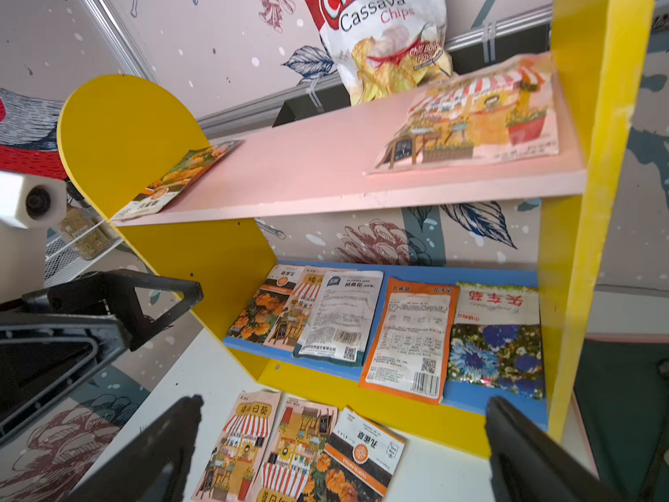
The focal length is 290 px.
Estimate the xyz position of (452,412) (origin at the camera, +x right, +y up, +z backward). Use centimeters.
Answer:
(18.0, -22.9, -44.6)

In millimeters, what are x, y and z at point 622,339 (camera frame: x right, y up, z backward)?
(438, -125, -439)

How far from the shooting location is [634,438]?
359 millimetres

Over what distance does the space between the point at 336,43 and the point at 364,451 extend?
0.557m

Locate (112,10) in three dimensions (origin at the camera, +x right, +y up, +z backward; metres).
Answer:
(-0.480, 0.485, -0.627)

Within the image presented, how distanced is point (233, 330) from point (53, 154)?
0.506 m

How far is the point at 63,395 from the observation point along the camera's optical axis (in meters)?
0.151

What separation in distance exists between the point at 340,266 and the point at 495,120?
39.7 cm

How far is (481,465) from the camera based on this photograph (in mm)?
399

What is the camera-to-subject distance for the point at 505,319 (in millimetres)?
372

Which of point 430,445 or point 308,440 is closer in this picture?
point 430,445

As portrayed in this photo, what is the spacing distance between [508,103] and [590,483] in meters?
0.207

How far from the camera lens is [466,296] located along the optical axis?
0.417 m

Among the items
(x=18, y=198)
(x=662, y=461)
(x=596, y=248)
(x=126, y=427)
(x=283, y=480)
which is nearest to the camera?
(x=596, y=248)

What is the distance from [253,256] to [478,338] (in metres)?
0.427

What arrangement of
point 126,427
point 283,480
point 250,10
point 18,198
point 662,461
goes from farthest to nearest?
point 126,427, point 250,10, point 283,480, point 662,461, point 18,198

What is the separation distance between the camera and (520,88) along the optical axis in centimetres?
20.6

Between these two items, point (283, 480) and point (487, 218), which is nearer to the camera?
point (283, 480)

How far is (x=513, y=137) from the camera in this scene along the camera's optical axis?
0.171 metres

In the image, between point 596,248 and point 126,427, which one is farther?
point 126,427

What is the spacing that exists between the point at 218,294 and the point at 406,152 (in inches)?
17.30

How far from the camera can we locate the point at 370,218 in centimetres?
71.8

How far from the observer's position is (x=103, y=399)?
69.0 centimetres
